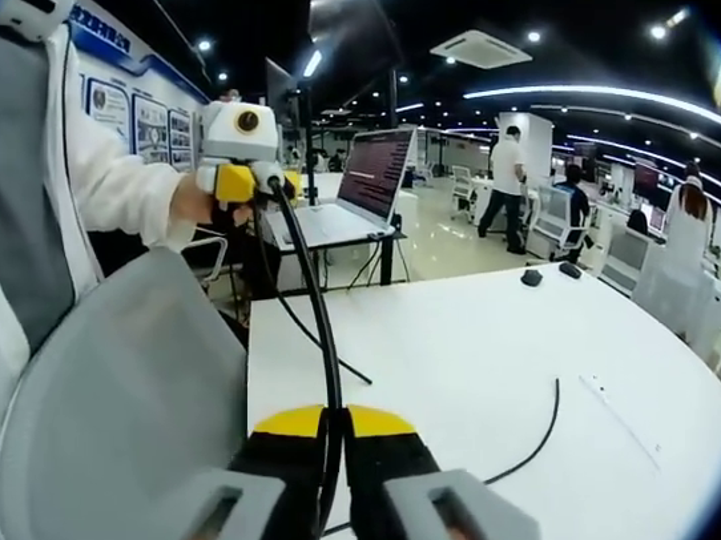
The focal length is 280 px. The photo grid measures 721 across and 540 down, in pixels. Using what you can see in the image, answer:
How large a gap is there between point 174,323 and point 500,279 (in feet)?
2.659

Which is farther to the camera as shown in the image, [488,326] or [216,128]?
[488,326]

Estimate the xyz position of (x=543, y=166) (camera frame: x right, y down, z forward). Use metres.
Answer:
(4.039, -2.282, 4.896)

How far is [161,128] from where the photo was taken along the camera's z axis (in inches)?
83.43

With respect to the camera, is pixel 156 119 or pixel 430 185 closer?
pixel 156 119

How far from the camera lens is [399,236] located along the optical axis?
0.652 m

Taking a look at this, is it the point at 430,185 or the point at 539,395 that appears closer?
the point at 539,395

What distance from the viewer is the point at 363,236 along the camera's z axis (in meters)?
0.611

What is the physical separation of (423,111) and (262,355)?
6003 mm

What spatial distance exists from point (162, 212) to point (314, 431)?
31.7 centimetres

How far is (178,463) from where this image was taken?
200 mm

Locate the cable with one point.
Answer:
(317, 342)

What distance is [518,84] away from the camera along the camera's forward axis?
10.847 feet

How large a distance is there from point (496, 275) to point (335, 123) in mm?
4870

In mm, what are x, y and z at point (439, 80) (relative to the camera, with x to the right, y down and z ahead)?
(1483, -3416, 4072)

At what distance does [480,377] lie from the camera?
1.359 ft

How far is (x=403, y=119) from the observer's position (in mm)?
5387

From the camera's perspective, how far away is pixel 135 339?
0.230 metres
